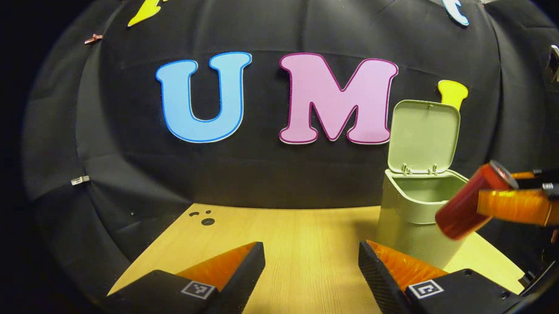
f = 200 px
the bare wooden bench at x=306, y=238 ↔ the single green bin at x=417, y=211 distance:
0.39 m.
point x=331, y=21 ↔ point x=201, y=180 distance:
0.74 m.
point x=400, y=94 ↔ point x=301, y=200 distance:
0.55 m.
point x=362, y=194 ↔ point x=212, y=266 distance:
0.67 m.
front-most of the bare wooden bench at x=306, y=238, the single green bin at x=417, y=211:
The single green bin.
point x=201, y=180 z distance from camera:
0.67 m.
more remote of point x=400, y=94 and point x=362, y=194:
Point x=362, y=194.
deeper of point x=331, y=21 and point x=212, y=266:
Point x=331, y=21.
